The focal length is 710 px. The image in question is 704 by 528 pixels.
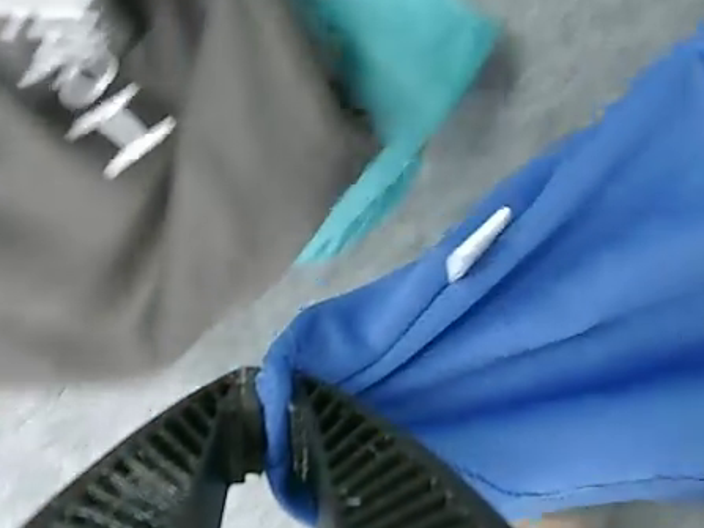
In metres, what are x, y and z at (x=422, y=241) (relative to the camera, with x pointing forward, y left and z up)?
(0.244, -0.024, 0.007)

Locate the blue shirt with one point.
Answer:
[580, 331]

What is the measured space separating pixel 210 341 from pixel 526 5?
6.07 inches

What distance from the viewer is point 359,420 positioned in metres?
0.108

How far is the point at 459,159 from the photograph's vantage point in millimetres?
235

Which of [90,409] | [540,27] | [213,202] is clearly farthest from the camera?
[90,409]

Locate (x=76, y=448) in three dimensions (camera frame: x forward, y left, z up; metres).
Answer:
(0.273, 0.106, -0.070)

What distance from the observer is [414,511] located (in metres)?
0.089

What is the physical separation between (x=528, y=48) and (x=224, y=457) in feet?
0.550

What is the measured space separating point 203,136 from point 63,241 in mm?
47

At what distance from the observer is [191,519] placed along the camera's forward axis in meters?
0.088

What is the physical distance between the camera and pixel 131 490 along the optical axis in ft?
0.292

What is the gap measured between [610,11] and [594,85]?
0.073 ft

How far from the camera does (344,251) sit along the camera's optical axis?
24.3 centimetres

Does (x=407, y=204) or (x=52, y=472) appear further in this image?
(x=52, y=472)

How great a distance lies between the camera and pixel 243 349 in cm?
25.7

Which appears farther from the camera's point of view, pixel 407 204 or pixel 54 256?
pixel 407 204

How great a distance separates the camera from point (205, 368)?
0.853 feet
